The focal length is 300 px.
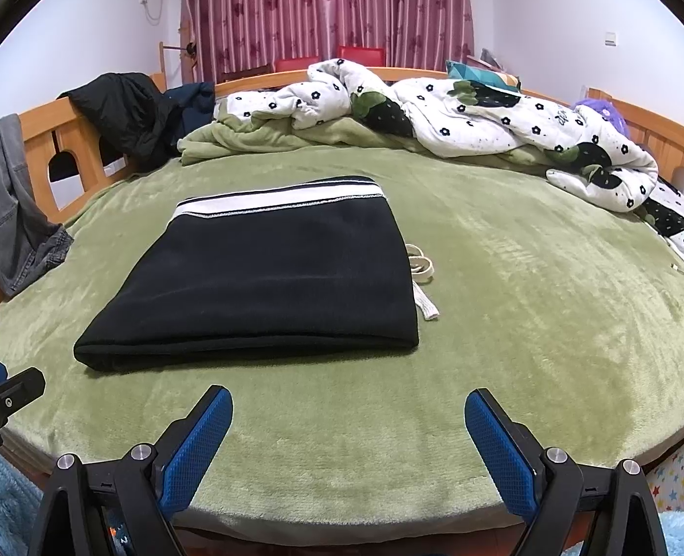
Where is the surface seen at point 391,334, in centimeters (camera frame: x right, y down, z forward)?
(3.9, 4.3, 23.1)

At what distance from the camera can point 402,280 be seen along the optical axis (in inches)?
10.23

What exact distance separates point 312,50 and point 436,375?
2498 millimetres

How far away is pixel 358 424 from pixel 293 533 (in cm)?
8.9

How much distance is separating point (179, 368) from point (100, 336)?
0.287ft

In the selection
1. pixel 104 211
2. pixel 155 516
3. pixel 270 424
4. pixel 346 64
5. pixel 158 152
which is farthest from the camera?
pixel 158 152

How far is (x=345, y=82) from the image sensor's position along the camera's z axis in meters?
0.755

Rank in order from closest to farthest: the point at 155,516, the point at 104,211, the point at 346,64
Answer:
the point at 155,516
the point at 104,211
the point at 346,64

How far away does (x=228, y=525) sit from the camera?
0.136 m

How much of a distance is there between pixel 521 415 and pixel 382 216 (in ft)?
0.778

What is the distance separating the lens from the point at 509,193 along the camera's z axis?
544mm

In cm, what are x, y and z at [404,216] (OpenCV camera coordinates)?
(9.2, -9.3, 44.0)

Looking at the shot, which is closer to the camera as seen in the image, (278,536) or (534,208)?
(278,536)

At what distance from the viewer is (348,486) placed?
15.3 centimetres

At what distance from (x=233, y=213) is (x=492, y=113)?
70.9cm

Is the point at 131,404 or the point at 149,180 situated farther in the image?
the point at 149,180

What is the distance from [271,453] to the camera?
172mm

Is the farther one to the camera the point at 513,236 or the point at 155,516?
the point at 513,236

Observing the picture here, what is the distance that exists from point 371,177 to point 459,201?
0.183 metres

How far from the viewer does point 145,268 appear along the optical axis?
30.1cm

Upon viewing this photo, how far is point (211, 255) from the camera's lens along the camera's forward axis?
30.8cm

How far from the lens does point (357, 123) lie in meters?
0.779

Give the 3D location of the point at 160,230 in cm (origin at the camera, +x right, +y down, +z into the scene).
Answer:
(-31.8, -9.0, 46.1)
